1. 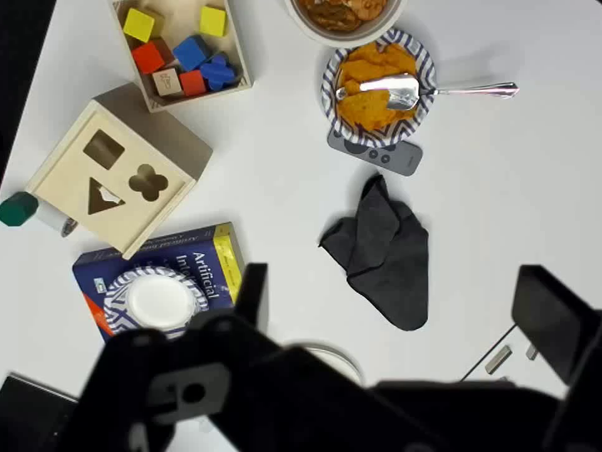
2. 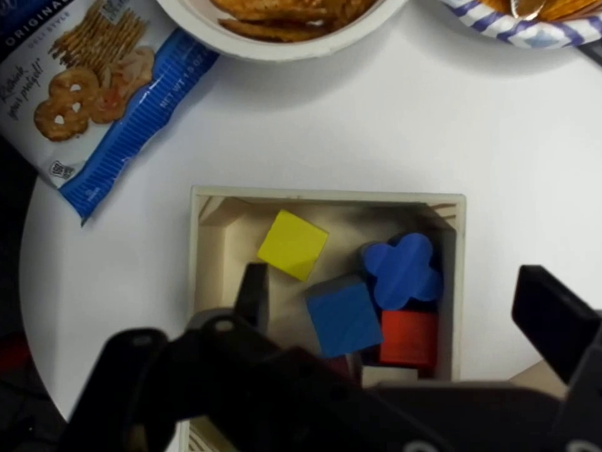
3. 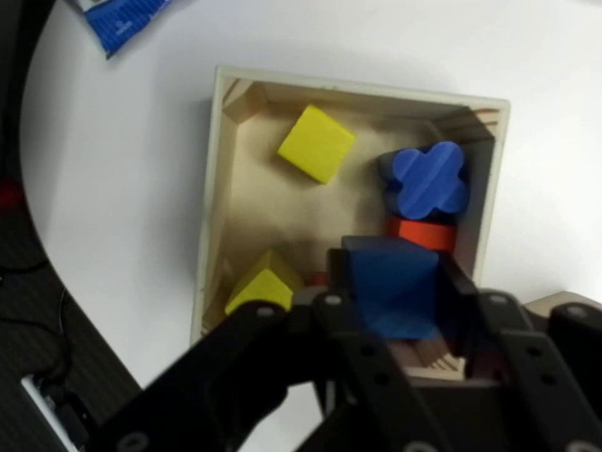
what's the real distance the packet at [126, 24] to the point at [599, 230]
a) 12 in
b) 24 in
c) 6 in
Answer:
a
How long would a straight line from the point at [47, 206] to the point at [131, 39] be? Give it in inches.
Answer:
4 in
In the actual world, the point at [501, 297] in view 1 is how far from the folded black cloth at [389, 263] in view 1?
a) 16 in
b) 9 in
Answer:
b
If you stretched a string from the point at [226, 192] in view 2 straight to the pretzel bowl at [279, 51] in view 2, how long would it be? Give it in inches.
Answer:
3 in
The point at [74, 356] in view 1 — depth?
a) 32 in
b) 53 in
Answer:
a
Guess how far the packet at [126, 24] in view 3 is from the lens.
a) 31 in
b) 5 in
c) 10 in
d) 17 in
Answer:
c
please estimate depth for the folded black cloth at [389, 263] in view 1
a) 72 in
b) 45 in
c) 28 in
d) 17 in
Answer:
c
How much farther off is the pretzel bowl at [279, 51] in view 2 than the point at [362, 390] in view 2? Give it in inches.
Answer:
5 in
